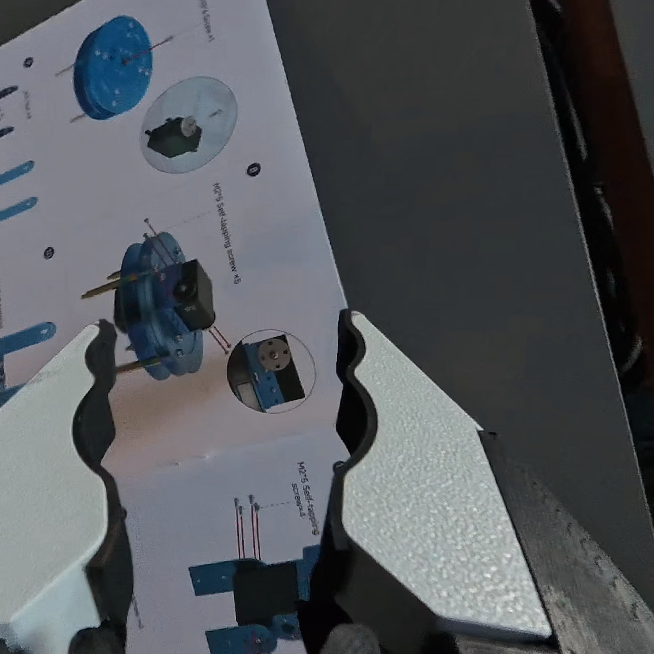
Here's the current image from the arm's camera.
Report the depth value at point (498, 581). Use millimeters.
70 mm
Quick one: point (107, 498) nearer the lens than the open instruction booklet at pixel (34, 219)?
yes
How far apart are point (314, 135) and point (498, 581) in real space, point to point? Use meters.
0.165 m
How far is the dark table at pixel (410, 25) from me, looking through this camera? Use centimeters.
19.5 cm
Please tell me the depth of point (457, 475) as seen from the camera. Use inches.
3.4 in
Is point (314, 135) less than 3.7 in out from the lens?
no
